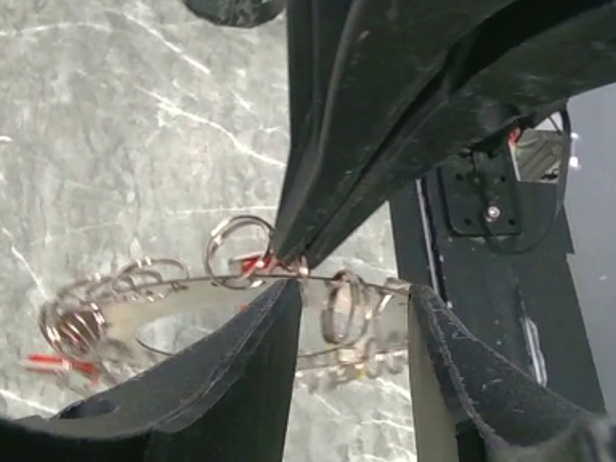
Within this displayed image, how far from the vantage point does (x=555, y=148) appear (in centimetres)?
54.0

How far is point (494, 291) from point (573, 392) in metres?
0.096

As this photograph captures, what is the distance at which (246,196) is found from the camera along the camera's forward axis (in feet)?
1.566

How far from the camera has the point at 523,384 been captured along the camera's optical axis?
0.282ft

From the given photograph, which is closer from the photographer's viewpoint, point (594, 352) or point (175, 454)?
point (175, 454)

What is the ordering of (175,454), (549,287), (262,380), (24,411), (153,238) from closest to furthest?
(175,454) → (262,380) → (24,411) → (153,238) → (549,287)

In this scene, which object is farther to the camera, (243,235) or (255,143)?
(255,143)

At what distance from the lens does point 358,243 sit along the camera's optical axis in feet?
1.572

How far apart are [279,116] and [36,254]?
8.06 inches

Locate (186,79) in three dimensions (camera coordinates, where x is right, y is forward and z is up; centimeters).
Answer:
(-9.4, 50.7, 12.0)

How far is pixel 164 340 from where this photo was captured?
0.425 metres

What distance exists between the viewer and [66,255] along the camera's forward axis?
0.436 m

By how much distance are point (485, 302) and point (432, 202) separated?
9.0cm

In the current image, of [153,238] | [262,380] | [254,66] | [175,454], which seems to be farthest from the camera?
[254,66]

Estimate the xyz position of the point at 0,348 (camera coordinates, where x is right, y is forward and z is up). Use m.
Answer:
(-0.187, 0.407, -0.072)

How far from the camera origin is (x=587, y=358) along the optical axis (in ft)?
1.545

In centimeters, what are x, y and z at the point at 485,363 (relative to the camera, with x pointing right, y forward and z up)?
(2.7, 9.4, -2.0)

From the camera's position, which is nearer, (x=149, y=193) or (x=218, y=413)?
(x=218, y=413)

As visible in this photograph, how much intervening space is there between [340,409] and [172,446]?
378 mm

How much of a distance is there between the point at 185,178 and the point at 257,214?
5.9 centimetres

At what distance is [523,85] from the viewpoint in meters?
0.109

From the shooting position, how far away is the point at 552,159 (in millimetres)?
536

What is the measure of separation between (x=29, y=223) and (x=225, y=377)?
39.1cm
